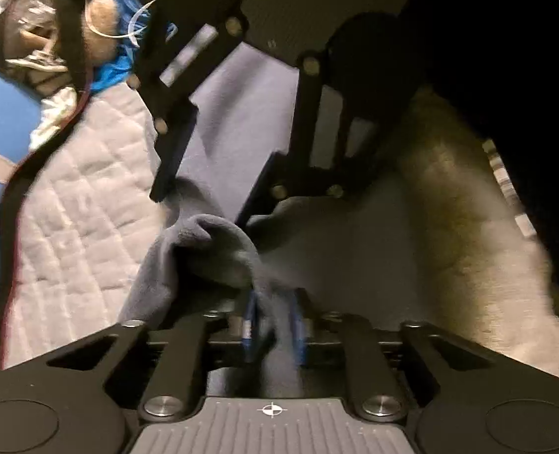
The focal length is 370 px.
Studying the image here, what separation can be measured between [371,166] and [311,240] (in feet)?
0.153

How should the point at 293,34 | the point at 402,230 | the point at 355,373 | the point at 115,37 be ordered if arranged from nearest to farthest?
the point at 355,373
the point at 293,34
the point at 402,230
the point at 115,37

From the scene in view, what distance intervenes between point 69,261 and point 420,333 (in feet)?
1.099

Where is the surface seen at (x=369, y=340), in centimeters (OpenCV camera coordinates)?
(2.3, 2.8, 8.8)

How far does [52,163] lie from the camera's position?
434 mm

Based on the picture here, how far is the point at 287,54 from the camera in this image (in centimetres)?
14.6

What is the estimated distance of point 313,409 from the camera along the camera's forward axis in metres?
0.063

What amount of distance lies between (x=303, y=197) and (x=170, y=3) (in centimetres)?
12.1

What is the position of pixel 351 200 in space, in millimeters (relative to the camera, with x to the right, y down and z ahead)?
(36, -13, 183)

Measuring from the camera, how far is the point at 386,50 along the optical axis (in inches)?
5.37

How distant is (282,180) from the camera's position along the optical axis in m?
0.181

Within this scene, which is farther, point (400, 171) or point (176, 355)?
point (400, 171)

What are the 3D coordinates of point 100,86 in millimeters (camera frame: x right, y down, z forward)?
(-292, -228, 522)

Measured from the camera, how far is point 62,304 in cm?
29.3

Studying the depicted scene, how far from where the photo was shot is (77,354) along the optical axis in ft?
0.244

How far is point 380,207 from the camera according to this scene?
17.4 centimetres

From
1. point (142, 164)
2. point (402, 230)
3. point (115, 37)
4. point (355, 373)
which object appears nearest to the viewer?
point (355, 373)

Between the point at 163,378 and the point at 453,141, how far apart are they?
189 millimetres

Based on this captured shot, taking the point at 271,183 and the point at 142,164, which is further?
the point at 142,164

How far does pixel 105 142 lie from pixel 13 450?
1.349 ft

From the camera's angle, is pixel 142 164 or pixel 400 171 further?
pixel 142 164

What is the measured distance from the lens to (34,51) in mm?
494

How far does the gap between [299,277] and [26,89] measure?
62.0 centimetres
